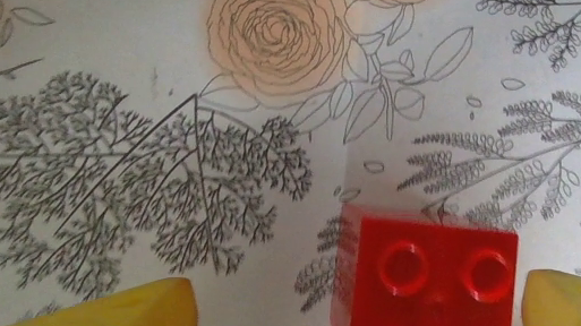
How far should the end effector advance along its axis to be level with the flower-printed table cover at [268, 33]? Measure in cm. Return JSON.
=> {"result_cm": 5.3}
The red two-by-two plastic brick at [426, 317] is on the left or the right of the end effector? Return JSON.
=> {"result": "right"}
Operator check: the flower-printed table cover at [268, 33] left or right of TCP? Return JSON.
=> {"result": "left"}
